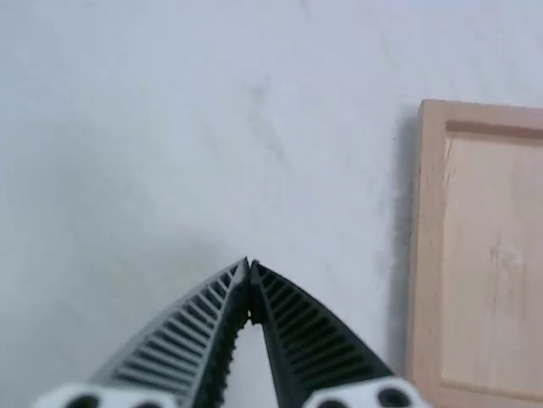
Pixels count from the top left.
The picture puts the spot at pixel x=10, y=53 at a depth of 20.4 centimetres.
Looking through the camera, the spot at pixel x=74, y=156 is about 18.0 centimetres away.
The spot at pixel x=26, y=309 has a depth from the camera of 16.1 centimetres.
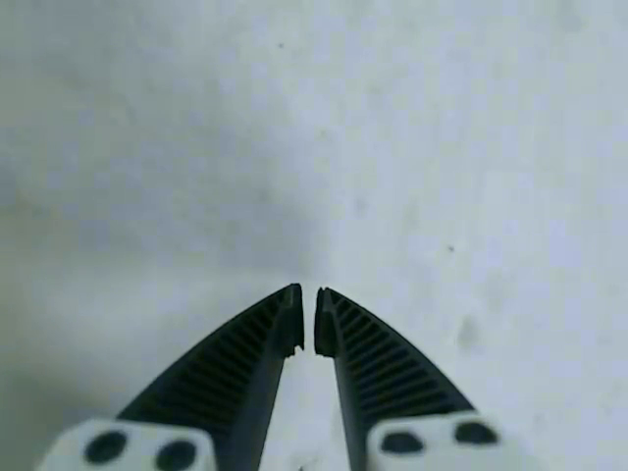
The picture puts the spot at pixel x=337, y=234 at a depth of 13.2 centimetres.
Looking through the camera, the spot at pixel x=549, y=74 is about 11.8 centimetres away.
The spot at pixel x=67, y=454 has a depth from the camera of 7.0 centimetres.
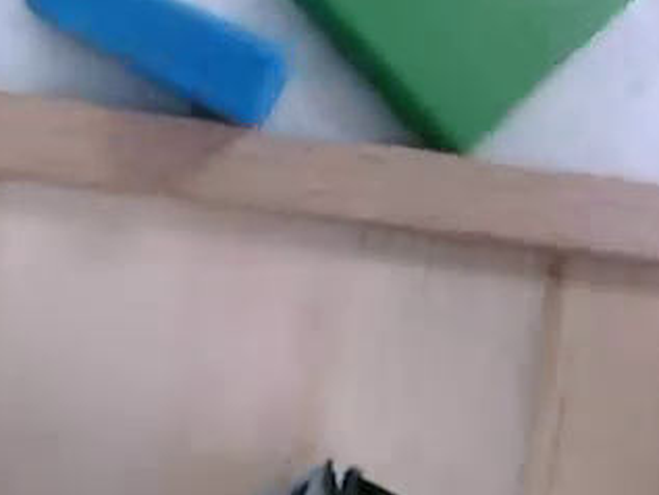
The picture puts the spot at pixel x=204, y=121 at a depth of 12.2 centimetres.
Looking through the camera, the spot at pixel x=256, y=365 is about 12.5 centimetres away.
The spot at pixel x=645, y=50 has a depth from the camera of 13.8 centimetres.
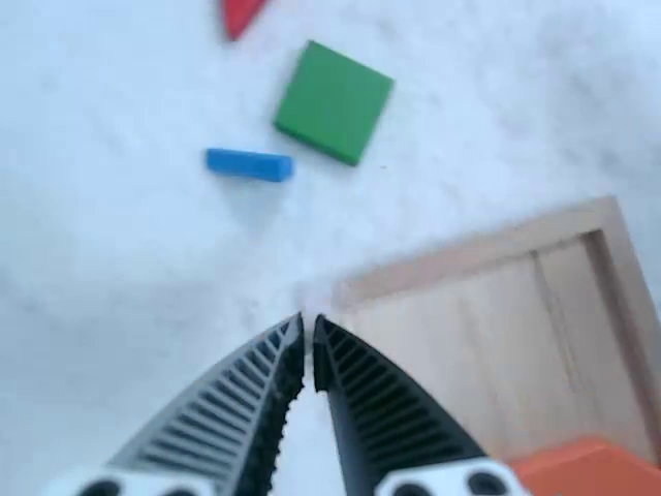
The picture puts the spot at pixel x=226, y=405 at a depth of 9.3 centimetres.
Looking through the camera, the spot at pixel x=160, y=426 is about 8.7 centimetres away.
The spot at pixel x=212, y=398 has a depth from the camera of 9.4 centimetres.
